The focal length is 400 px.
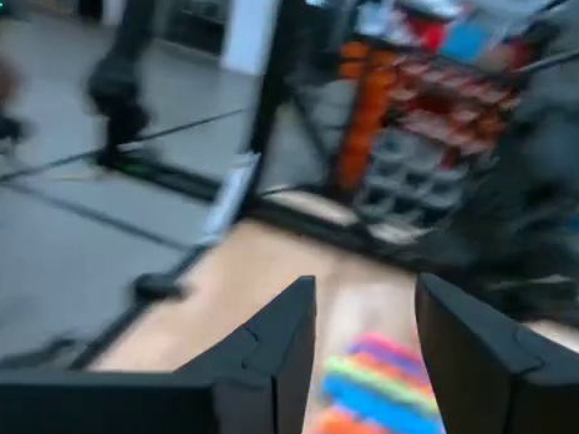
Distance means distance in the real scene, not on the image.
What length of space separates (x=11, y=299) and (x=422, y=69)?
2.135 meters

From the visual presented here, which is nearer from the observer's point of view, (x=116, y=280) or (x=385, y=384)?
(x=385, y=384)

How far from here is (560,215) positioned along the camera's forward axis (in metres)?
0.338

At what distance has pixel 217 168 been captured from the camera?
9.742 feet

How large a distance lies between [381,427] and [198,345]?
0.618ft

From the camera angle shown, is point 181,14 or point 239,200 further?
point 181,14

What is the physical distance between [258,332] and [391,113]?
7.989ft

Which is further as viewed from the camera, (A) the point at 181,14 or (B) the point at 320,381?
(A) the point at 181,14

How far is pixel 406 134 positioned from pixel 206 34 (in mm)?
4292

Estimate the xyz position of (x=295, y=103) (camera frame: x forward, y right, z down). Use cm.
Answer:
(58.5, 1.0, -16.4)

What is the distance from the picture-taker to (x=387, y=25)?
7.790 ft

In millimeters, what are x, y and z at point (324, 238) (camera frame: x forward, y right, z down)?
(647, 58, 34)

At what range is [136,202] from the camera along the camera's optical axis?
2.332 metres

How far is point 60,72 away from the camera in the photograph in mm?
4075

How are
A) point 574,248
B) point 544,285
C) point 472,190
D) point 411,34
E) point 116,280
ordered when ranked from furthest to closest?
1. point 411,34
2. point 116,280
3. point 472,190
4. point 544,285
5. point 574,248

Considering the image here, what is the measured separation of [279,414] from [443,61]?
234.6cm

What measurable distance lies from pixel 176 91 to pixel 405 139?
3162mm

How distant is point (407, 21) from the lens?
2375mm

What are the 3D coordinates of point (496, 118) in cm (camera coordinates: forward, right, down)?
(196.6, 105.6, -50.3)

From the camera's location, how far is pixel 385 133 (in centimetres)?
230.2

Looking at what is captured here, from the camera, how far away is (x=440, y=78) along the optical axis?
2108mm

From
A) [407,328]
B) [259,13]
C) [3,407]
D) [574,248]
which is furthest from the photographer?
[259,13]

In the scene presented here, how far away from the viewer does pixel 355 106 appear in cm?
252.0
